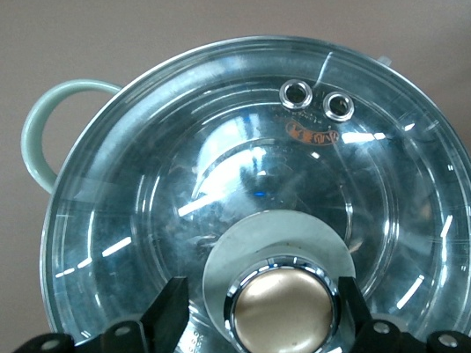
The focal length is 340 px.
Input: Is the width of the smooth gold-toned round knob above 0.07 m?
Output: No.
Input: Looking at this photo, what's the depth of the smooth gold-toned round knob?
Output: About 0.128 m.
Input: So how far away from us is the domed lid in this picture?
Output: About 0.194 m.
